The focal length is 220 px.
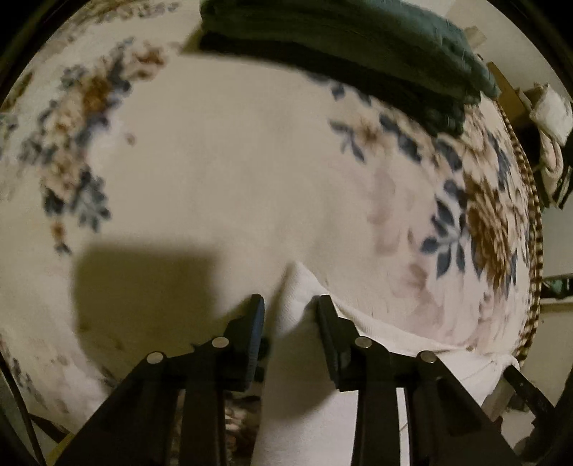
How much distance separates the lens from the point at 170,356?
0.10m

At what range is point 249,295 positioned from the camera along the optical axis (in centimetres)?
11.1

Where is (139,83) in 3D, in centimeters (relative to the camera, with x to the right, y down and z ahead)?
(-11.9, -12.7, 11.0)

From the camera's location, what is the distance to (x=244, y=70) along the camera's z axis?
13.1cm

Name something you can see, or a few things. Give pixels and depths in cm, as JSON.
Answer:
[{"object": "floral bedspread", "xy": [222, 172], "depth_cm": 11.6}]

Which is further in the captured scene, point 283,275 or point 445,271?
point 445,271

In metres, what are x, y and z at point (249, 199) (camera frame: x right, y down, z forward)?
(-0.020, -0.023, 0.117)

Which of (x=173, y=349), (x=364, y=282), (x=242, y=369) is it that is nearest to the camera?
(x=242, y=369)

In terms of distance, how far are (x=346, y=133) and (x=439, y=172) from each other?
0.327 ft

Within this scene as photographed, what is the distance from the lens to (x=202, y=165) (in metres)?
0.11

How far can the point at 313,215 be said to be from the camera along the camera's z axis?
12.4cm

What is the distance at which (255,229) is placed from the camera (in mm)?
116

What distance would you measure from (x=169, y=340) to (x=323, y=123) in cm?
17.0

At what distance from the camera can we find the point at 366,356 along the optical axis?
0.07 m

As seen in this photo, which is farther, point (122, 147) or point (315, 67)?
point (315, 67)

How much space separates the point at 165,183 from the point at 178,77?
95 mm

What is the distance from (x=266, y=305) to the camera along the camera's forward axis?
112mm

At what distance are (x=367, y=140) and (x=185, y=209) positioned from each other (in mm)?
133
